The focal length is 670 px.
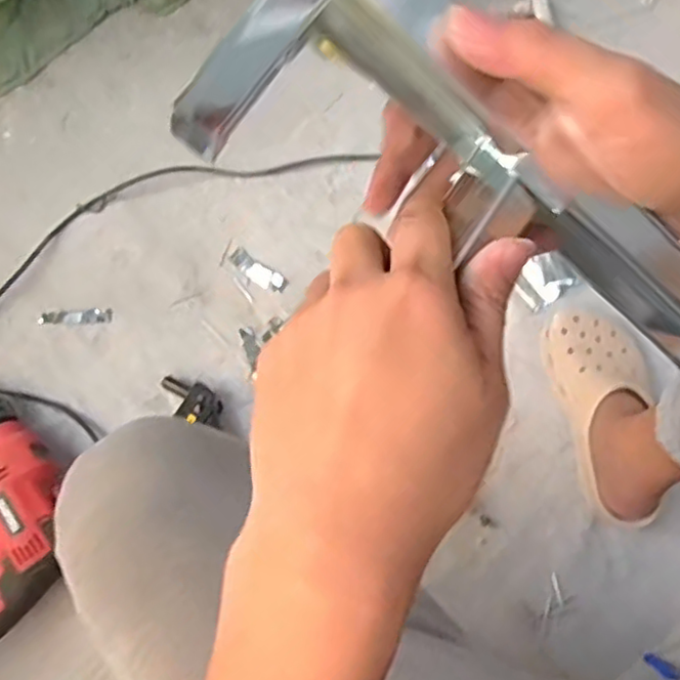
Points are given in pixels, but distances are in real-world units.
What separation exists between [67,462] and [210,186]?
0.402 m

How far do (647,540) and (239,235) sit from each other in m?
0.618

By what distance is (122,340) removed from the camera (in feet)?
2.707

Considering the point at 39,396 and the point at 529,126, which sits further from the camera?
the point at 39,396

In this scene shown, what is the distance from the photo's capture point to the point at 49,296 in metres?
0.839

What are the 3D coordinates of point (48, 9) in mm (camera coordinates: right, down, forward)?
(-418, -474, 958)

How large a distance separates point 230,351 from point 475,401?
2.123 feet

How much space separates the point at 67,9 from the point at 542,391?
0.863 meters

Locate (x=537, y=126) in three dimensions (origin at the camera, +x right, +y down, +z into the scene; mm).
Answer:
(73, -79, 247)

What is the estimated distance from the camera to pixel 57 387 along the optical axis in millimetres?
794

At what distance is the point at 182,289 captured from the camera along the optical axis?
85.4 centimetres

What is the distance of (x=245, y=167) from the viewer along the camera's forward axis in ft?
3.010

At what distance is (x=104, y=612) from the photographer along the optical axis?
34.4 cm

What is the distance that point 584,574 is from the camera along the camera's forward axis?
0.737m

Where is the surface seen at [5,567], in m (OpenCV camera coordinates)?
(-0.330, 0.225, 0.659)

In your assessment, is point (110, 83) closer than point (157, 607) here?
No

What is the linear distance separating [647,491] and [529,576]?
158mm

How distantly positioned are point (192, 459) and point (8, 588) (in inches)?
16.84

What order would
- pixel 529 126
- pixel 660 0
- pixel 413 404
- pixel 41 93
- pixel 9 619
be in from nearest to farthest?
pixel 413 404 < pixel 529 126 < pixel 9 619 < pixel 41 93 < pixel 660 0

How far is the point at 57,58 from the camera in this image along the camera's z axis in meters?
0.987

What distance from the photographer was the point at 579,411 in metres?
0.778

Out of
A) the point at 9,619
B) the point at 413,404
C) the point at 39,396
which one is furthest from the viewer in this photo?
the point at 39,396

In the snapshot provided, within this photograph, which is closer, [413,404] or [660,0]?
[413,404]
